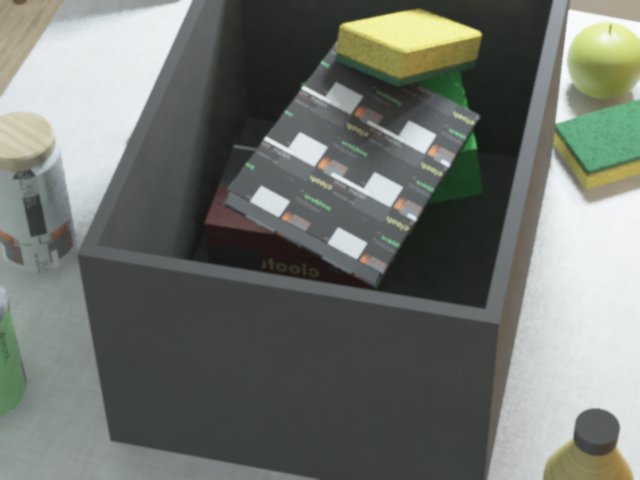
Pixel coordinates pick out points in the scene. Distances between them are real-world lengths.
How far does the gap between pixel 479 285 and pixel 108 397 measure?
0.34m

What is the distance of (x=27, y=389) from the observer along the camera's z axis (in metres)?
1.38

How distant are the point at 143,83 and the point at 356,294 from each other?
557 mm

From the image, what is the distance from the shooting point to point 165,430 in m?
1.31

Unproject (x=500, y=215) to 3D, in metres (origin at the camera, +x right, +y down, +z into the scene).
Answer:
(0.162, -0.022, 1.503)

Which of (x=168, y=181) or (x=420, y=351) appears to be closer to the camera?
(x=420, y=351)

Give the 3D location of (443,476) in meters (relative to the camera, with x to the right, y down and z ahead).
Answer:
(0.094, 0.179, 1.273)

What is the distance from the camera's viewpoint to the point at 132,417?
1.31m

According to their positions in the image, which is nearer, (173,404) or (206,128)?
(173,404)

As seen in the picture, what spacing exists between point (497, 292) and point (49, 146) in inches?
16.82

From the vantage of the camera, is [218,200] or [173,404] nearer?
[173,404]

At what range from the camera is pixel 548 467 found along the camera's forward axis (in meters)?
1.15

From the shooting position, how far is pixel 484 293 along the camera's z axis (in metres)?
1.44

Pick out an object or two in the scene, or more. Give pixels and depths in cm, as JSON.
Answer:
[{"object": "book", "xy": [352, 167], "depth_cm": 129.9}, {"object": "jar", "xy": [33, 195], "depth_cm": 139.4}]

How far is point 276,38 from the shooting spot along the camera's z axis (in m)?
1.52

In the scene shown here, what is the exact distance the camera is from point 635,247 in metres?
1.48

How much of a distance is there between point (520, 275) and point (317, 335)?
212 millimetres

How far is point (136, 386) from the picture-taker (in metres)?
1.28
